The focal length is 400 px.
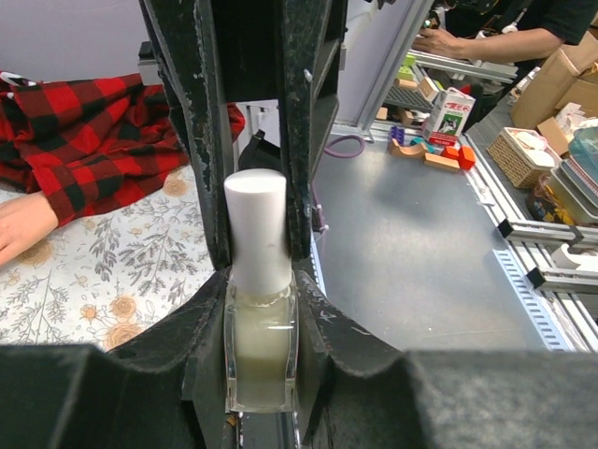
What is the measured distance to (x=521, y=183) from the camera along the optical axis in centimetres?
251.1

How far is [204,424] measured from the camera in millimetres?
84

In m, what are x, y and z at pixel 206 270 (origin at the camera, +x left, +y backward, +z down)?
(0.126, -0.538, 0.063)

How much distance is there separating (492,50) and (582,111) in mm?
2059

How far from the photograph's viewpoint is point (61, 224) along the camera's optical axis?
49.8cm

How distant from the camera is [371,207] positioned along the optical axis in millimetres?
728

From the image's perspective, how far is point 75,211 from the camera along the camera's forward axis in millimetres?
505

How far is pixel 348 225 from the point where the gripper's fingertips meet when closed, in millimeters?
538

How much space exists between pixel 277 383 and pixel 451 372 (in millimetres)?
83

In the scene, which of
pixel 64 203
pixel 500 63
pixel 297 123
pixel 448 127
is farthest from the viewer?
pixel 500 63

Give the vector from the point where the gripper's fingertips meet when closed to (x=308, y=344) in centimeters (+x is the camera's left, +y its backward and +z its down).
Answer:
(-1.6, 5.4, 0.8)

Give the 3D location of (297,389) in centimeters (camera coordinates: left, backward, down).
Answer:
(0.1, -11.9, 4.9)

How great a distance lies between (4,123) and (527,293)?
2.836ft

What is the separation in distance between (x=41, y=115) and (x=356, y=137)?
0.58m

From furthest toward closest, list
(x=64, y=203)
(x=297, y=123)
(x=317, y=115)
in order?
(x=64, y=203) → (x=317, y=115) → (x=297, y=123)

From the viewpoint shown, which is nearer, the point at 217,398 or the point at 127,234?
the point at 217,398

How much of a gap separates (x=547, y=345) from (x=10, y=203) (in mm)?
774

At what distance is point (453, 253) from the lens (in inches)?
27.75

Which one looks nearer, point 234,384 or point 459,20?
point 234,384

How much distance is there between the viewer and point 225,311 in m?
0.11

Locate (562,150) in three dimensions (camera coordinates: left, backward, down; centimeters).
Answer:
(-163.2, -262.3, -46.3)

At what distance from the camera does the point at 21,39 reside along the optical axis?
0.65 meters

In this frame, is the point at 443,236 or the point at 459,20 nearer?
the point at 443,236

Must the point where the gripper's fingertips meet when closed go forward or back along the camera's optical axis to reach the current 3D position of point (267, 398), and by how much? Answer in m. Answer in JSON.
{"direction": "back", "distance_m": 0.038}

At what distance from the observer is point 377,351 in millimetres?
77

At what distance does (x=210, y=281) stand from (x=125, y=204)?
0.50 meters

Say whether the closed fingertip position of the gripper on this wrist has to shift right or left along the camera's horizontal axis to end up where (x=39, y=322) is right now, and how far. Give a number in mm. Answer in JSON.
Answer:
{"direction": "left", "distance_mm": 278}
